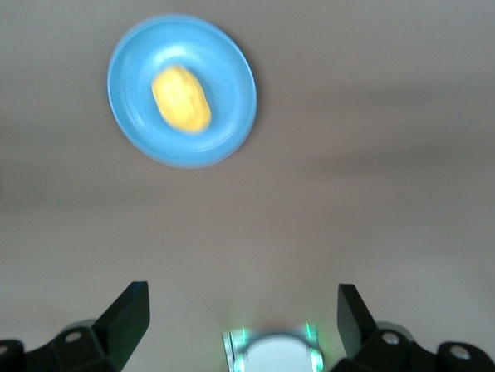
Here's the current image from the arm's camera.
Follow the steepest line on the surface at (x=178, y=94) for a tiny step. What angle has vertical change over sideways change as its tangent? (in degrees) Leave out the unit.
7
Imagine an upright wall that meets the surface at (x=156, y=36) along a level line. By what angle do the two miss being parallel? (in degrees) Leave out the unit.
71
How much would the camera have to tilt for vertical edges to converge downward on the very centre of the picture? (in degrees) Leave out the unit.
26
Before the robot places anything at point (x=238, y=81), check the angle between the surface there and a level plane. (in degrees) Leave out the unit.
10
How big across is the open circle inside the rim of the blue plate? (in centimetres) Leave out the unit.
19.0
